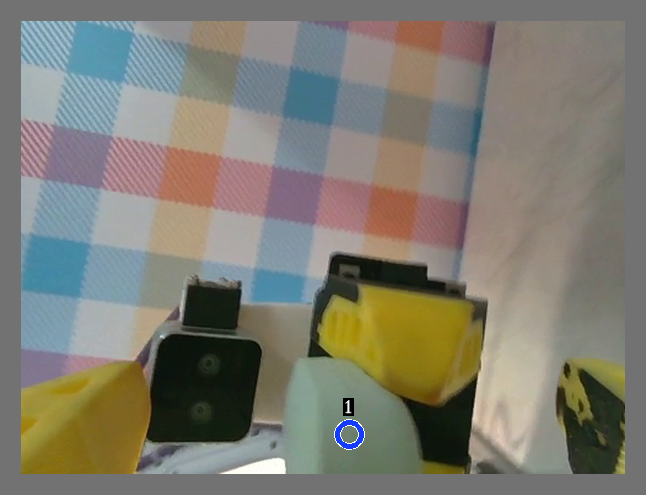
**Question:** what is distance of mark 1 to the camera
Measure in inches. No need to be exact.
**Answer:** 4 in

